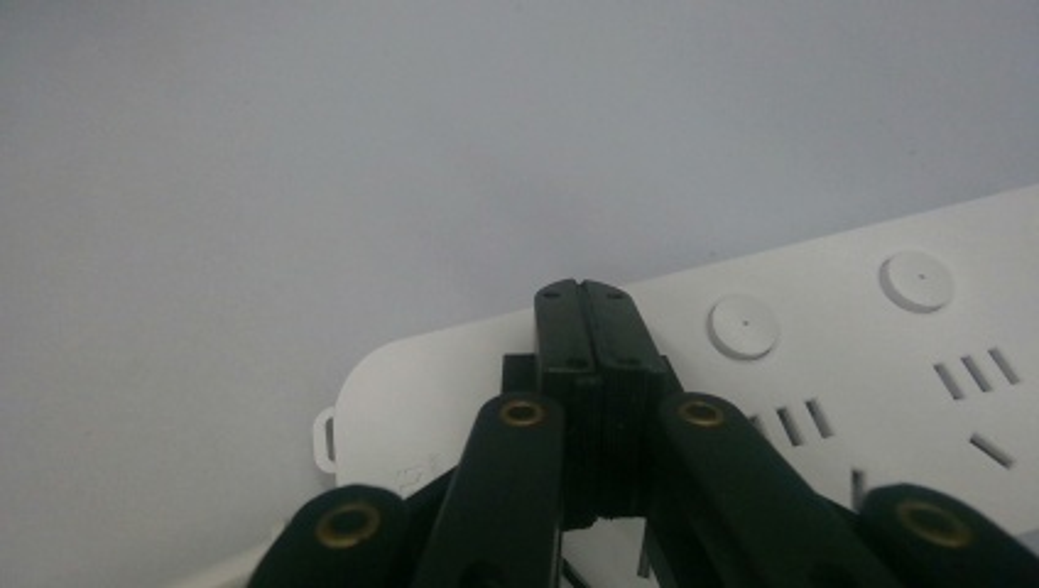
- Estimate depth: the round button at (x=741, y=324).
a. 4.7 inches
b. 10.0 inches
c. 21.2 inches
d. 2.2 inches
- a
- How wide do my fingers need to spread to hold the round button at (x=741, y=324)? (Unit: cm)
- 1.4 centimetres.
